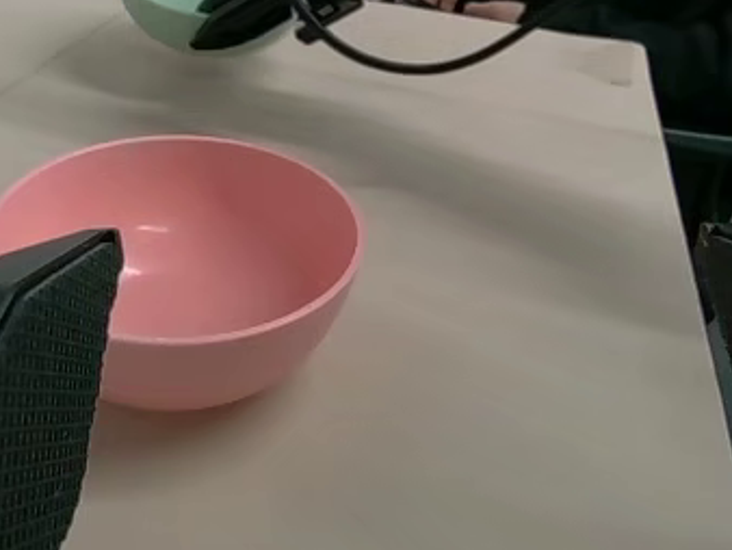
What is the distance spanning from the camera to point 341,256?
328mm

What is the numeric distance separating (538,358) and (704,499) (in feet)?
0.26

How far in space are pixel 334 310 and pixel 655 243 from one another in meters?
0.20

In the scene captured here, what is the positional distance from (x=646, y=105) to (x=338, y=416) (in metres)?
0.37

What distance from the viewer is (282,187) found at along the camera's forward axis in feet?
1.16

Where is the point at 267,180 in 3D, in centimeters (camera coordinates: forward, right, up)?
(35.7, -4.1, 4.0)

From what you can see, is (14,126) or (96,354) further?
(14,126)

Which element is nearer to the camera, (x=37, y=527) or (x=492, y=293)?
(x=37, y=527)

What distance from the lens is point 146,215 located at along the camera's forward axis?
1.194 ft

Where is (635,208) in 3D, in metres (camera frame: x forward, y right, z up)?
(0.454, 0.141, 0.035)

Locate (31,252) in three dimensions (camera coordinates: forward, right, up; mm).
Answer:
(90, -36, 2)

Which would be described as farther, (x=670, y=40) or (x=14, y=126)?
(x=670, y=40)

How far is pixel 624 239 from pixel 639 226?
18 millimetres

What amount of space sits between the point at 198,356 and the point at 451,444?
99 millimetres

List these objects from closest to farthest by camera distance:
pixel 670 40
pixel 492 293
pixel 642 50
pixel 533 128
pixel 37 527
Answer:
pixel 37 527 < pixel 492 293 < pixel 533 128 < pixel 642 50 < pixel 670 40

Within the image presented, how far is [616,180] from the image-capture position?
1.562ft

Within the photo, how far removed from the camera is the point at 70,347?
8.7cm

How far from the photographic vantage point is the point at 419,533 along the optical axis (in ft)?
0.92

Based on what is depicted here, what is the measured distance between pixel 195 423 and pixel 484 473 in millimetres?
100

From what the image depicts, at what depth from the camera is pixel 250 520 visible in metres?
0.27

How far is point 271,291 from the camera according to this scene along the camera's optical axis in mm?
351

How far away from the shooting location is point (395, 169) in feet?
1.50

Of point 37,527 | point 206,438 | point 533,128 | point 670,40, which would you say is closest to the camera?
point 37,527
